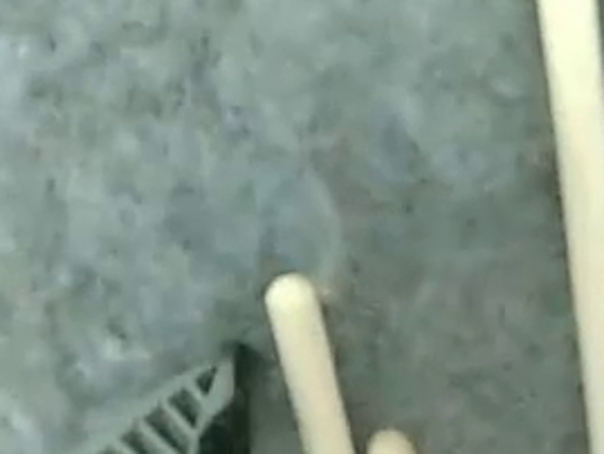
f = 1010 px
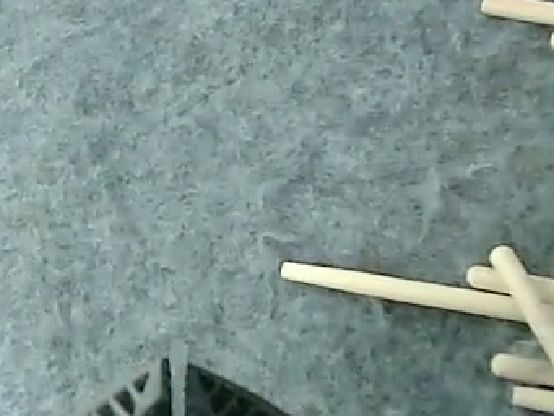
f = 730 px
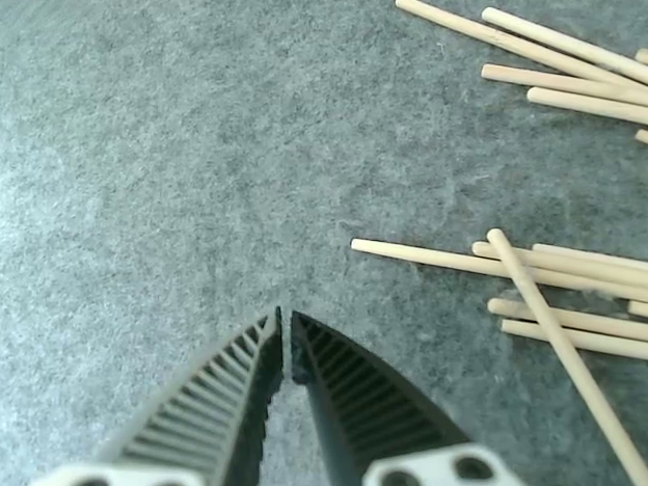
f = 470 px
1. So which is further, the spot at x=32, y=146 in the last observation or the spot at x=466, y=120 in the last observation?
spot at x=32, y=146 in the last observation
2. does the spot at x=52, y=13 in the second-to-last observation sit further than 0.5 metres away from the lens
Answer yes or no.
no
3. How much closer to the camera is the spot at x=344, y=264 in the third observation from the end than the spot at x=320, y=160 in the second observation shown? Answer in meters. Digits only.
0.092
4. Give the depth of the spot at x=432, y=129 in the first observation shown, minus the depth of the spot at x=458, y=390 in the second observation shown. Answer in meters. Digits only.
-0.066
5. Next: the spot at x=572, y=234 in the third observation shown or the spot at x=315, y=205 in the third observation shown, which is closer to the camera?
spot at x=572, y=234 in the third observation shown
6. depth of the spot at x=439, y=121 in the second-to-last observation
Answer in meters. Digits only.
0.201
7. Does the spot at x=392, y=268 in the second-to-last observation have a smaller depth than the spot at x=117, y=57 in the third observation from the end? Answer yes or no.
no
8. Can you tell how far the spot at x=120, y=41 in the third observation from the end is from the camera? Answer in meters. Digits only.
0.103
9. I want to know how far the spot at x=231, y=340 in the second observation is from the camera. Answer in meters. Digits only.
0.192
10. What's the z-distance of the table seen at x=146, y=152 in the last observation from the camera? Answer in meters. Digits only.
0.238
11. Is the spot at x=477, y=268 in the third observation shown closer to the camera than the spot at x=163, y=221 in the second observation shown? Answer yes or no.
yes
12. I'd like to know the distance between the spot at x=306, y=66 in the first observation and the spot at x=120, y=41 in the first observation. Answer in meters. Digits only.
0.019
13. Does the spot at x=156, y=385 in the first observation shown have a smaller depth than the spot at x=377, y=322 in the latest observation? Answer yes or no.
yes
